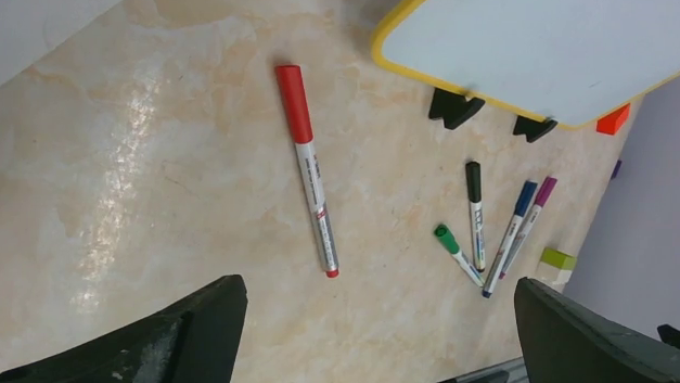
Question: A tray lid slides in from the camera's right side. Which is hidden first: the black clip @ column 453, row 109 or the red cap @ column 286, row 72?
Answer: The black clip

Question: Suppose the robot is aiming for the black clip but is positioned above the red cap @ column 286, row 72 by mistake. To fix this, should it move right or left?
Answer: Right

